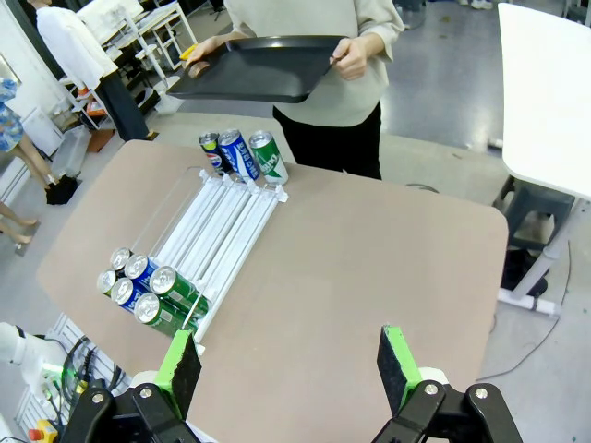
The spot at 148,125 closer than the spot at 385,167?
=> No.
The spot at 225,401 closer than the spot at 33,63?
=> Yes.
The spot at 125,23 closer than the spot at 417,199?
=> No.
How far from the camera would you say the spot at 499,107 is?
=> 191cm.
